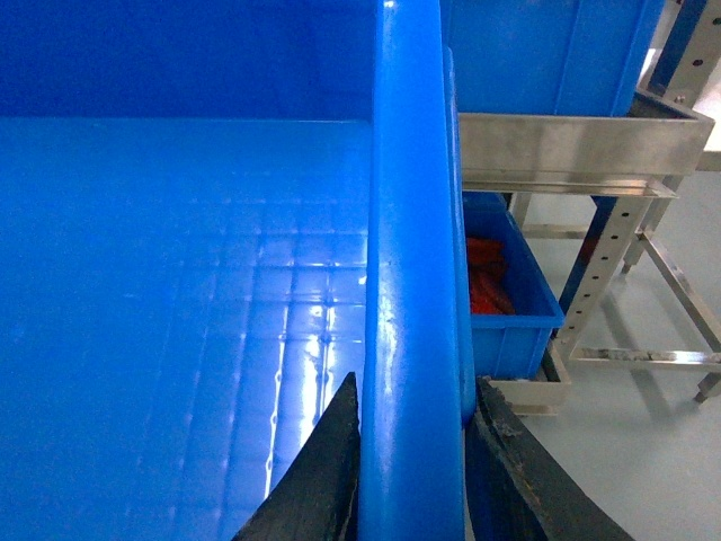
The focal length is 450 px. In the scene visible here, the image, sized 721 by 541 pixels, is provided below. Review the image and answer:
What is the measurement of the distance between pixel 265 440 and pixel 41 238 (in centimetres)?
18.5

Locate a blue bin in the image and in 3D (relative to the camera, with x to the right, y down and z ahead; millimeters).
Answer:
(513, 306), at (319, 58, 997)

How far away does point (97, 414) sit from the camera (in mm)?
221

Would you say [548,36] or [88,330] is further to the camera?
[548,36]

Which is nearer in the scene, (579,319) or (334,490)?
(334,490)

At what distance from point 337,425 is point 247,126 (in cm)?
26.7

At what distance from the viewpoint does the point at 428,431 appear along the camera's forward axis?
0.246ft

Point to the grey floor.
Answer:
(642,452)

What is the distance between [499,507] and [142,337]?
8.61 inches

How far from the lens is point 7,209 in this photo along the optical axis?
10.76 inches

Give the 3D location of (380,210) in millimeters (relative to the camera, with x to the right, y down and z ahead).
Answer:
(2, -14, 90)

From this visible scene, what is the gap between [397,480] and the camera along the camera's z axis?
0.071m

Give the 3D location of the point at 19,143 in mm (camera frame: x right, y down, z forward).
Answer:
(-232, -90, 298)

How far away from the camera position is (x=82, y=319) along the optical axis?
24.4cm

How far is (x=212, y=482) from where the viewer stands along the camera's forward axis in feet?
0.669

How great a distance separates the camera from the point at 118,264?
0.258m

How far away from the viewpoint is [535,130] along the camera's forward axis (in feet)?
1.904

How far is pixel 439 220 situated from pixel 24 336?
253 millimetres

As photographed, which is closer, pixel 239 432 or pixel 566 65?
pixel 239 432
